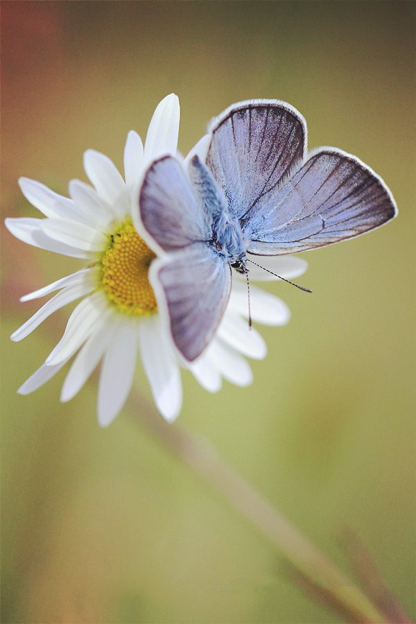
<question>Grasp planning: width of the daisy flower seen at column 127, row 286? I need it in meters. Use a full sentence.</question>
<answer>The daisy flower seen at column 127, row 286 has a width of 0.030 meters.</answer>
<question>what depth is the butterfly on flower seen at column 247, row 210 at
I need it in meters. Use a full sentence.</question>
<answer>The camera sees the butterfly on flower seen at column 247, row 210 at a depth of 0.085 meters.</answer>
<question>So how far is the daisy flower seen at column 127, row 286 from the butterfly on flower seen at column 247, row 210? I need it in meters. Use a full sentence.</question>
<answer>The butterfly on flower seen at column 247, row 210 lies at a distance from the daisy flower seen at column 127, row 286 of about 0.015 meters.</answer>
